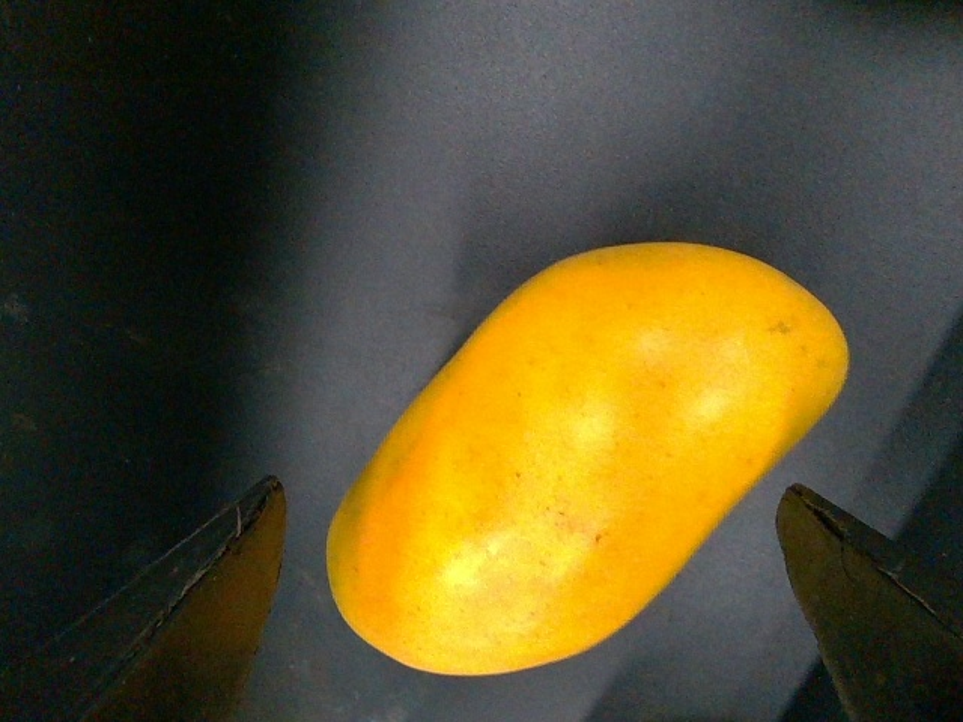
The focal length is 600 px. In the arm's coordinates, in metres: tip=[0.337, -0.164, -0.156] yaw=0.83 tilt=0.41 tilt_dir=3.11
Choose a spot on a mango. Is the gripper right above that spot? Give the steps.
Mango: pixel (590, 456)
Going straight down, the gripper lands at: (529, 502)
Error right in the image: about 0.010 m
Error up in the image: about 0.009 m
Image right, in the arm's axes = (cos(yaw), sin(yaw)) = (cos(0.83), sin(0.83)) = (0.675, 0.738)
Image up, in the arm's axes = (-sin(yaw), cos(yaw)) = (-0.738, 0.675)
Move = error right * image right + error up * image up = 0.010 * (0.675, 0.738) + 0.009 * (-0.738, 0.675) = (0.000, 0.013) m
Target = tip + move = (0.337, -0.164) + (0.000, 0.013) = (0.337, -0.151) m
Distance to move = sqrt(0.000^2 + 0.013^2) = 0.013 m
Lined up (within 0.02 m)? 0.013 < 0.02, so yes
